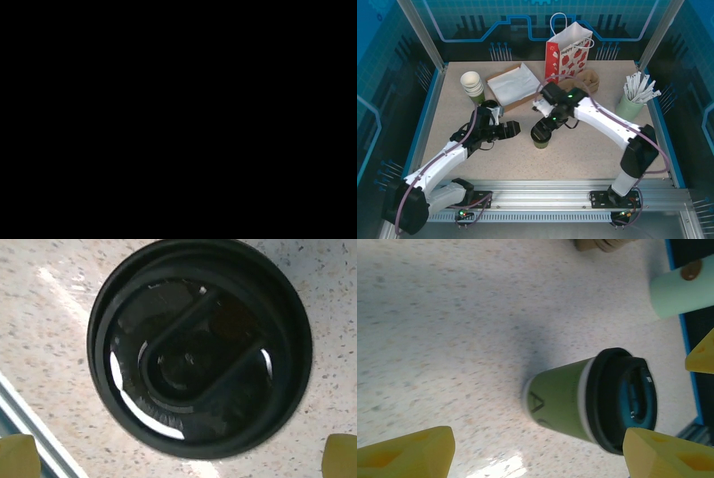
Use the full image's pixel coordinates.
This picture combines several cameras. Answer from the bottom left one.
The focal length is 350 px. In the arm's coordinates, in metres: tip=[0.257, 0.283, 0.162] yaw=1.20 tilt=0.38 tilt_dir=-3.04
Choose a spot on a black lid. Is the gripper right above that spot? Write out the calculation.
Black lid: pixel (199, 347)
Going straight down, the gripper lands at: (197, 406)
Offset right in the picture ≈ 0.001 m
Offset up in the picture ≈ 0.022 m
Picture right, in the arm's axes = (cos(yaw), sin(yaw)) = (cos(1.20), sin(1.20)) = (0.362, 0.932)
Picture up, in the arm's axes = (-sin(yaw), cos(yaw)) = (-0.932, 0.362)
Move = offset right · picture right + offset up · picture up = 0.001 · (0.362, 0.932) + 0.022 · (-0.932, 0.362) = (-0.020, 0.009) m
Target = tip + move = (0.257, 0.283) + (-0.020, 0.009) = (0.237, 0.292) m
Length of the move = √((-0.020)² + 0.009²) = 0.022 m
Lined up (within 0.02 m)? 0.022 ≥ 0.02, so no
